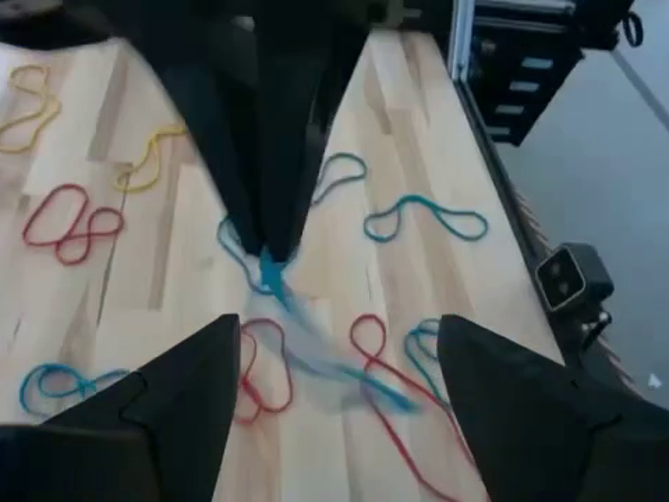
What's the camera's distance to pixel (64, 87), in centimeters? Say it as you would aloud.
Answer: forty-five centimetres
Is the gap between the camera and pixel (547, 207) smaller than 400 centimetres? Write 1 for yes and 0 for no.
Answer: 1
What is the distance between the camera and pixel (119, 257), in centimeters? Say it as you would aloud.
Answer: thirty-five centimetres
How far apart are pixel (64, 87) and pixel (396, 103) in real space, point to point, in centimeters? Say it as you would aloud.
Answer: thirty-six centimetres
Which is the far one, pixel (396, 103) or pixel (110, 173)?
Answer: pixel (396, 103)
